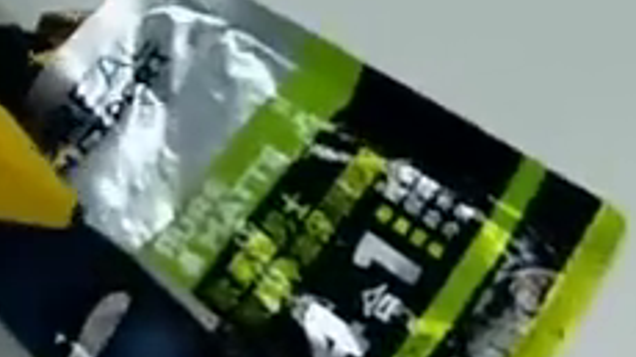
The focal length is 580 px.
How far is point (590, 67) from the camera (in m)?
0.16
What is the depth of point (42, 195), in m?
0.12
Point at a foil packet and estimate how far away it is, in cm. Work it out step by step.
Location: (371, 244)
Edges: (229, 336), (378, 74)
Apparent size = √((378 - 229)² + (336 - 74)²) = 301 px
Physical size ≈ 7.2 cm
Distance = focal length × physical size / apparent size = 580 × 7.2 / 301 = 13.9 cm
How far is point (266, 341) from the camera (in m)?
0.13
